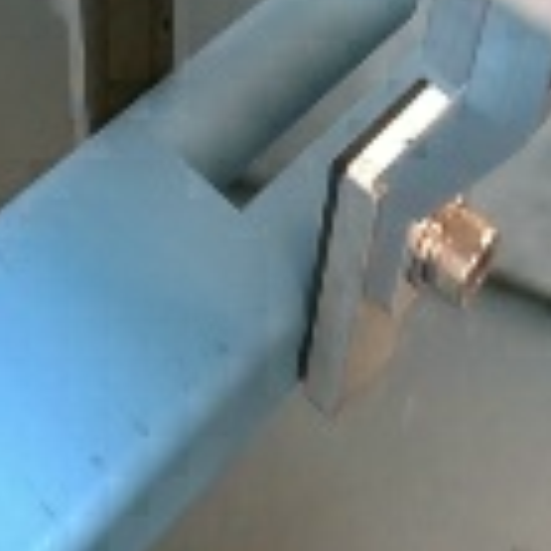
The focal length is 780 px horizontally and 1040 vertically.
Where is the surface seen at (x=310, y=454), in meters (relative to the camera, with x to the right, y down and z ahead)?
(0.014, 0.055, 0.317)

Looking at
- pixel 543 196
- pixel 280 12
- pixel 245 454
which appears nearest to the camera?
pixel 280 12

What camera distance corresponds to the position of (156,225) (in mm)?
143

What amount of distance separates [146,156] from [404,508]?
7.64 inches

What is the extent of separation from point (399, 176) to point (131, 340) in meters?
0.047

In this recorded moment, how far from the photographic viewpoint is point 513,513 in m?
0.313

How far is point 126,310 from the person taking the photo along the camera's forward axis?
13.2 centimetres

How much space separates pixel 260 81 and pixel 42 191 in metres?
0.055

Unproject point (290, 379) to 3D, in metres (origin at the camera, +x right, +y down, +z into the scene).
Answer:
(0.003, 0.014, 0.141)

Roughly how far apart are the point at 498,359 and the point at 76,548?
0.270 meters

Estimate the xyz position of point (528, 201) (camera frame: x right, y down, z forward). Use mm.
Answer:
(109, -23, 361)

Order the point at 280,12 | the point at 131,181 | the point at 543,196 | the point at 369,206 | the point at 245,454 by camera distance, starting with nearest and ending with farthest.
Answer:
the point at 369,206, the point at 131,181, the point at 280,12, the point at 245,454, the point at 543,196

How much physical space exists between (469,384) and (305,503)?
0.086m

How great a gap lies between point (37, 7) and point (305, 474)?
200mm

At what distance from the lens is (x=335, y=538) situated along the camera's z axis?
0.981ft

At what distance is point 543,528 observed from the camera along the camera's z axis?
1.020 ft

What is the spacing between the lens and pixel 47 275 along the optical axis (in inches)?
5.26

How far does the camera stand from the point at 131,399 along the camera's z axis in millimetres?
123

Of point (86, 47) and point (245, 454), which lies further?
point (245, 454)

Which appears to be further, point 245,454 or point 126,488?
point 245,454

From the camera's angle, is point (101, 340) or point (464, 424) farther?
point (464, 424)

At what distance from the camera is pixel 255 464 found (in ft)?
1.024

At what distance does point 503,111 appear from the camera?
11.8cm
